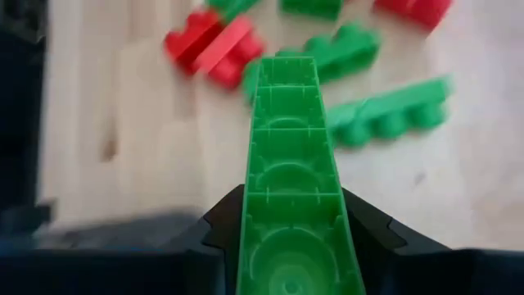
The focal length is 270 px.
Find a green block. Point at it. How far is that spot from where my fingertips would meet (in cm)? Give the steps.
Where the fingertips would meet: at (289, 194), depth ≈ 10.9 cm
Green block: at (404, 109), depth ≈ 21.8 cm
Ahead = object depth - fingertip depth = 21.8 - 10.9 = 10.9 cm
Right of the fingertips ≈ 10.6 cm
Down from the fingertips ≈ -5.2 cm
Straight-line distance = sqrt(ahead^2 + right^2 + down^2) = sqrt(10.9^2 + 10.6^2 + (-5.2)^2) = 16.1 cm
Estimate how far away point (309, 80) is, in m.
0.135
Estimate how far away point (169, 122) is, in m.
0.279
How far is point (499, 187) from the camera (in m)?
0.223
